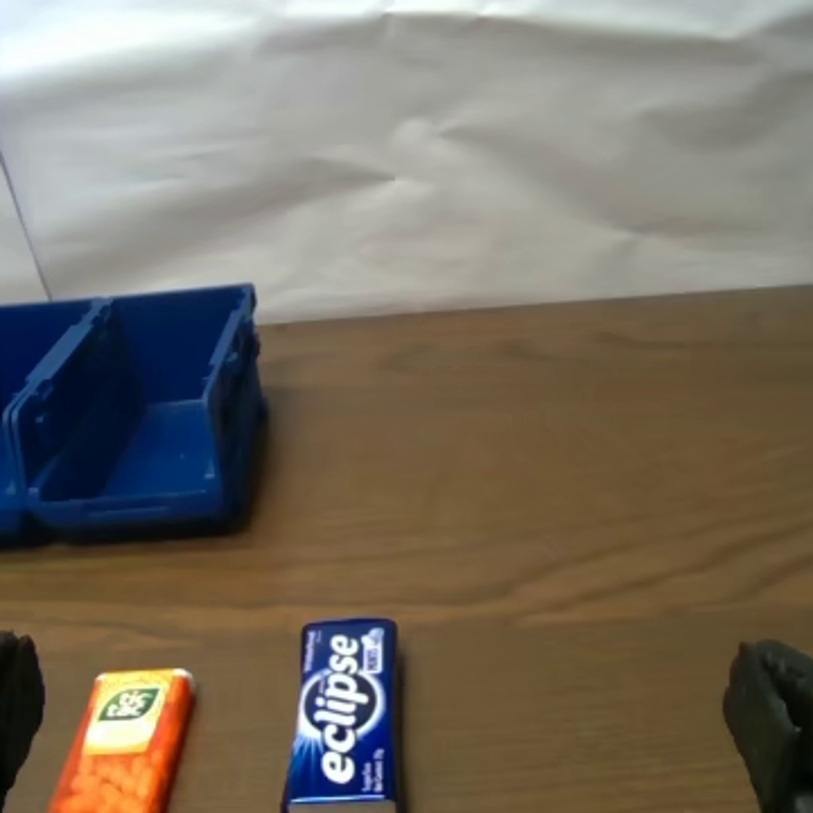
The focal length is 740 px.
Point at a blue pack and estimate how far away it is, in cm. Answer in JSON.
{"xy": [346, 712], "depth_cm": 26.6}
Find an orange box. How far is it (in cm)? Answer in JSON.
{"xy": [125, 735], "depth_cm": 26.7}
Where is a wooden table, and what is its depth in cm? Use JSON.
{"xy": [692, 452], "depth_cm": 42.2}
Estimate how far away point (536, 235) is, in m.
0.58
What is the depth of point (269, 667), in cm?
31.2
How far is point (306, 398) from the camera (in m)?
0.51
